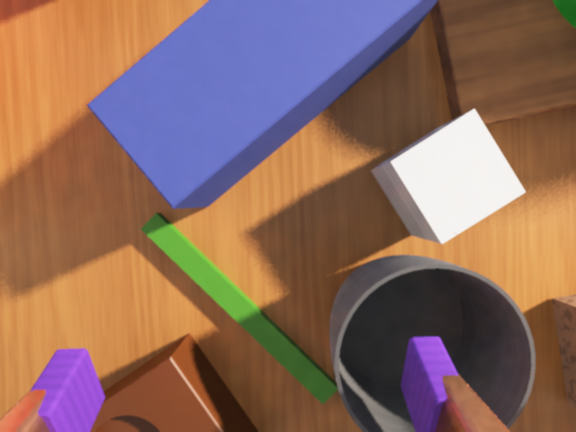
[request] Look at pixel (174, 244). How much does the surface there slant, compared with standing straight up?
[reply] About 90°
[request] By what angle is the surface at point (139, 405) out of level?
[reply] About 0°
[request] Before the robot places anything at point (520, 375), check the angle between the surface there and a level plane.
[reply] About 90°
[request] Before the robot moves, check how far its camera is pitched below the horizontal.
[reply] About 88°
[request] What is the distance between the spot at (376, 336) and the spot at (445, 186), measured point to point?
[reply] About 60 millimetres
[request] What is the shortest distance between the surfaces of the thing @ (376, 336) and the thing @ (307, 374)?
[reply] About 8 millimetres
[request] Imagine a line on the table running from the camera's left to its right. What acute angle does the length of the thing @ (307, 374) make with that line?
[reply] About 44°
